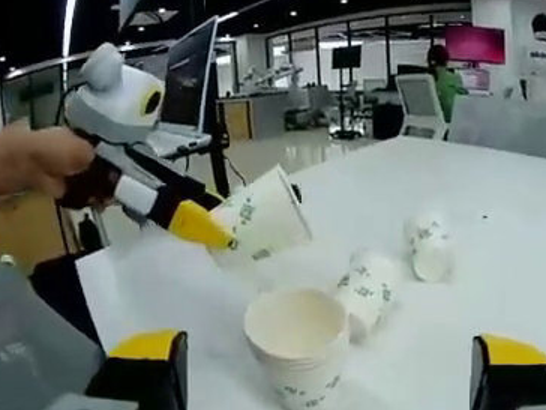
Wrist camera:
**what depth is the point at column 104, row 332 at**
around 345 mm

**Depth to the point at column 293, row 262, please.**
around 463 mm

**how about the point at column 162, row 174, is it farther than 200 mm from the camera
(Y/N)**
Y

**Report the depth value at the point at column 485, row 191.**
around 599 mm

